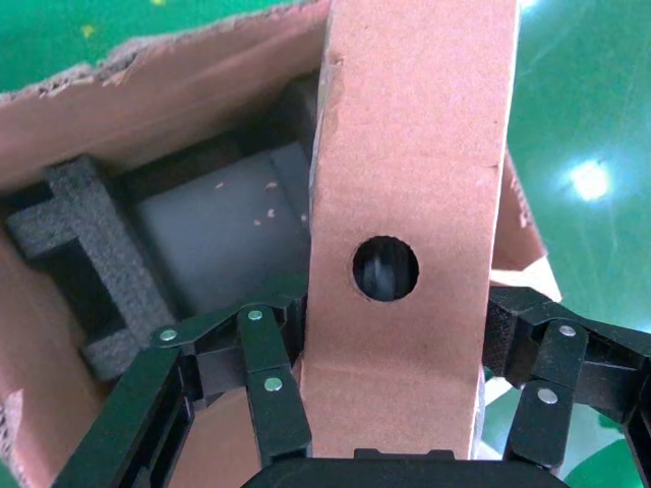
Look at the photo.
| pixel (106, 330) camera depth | 48.2 centimeters |
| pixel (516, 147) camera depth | 59.8 centimeters |
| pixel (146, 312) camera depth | 44.6 centimeters |
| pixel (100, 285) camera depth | 50.3 centimeters |
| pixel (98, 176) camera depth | 42.8 centimeters |
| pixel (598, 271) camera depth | 64.8 centimeters |
